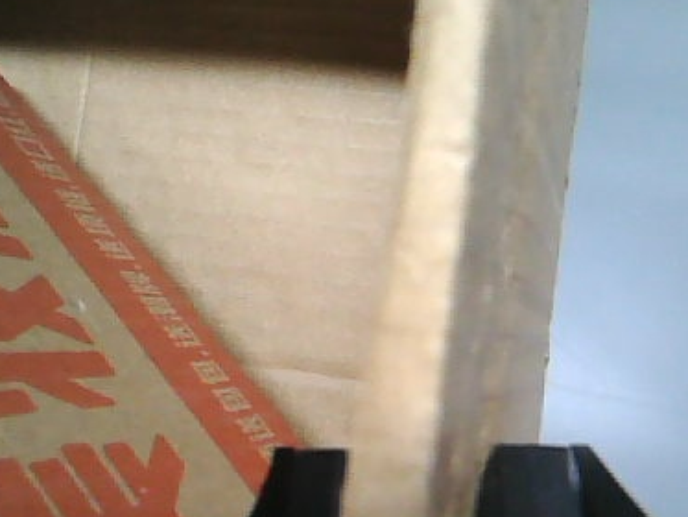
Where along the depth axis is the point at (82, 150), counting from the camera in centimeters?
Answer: 30.0
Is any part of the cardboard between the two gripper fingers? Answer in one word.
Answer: Yes
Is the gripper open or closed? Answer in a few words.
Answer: It is open.
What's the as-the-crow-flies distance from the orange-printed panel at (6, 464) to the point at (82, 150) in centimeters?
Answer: 14.6
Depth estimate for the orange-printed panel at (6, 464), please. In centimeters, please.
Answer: 17.6
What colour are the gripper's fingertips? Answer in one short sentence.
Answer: The gripper's fingertips are black.
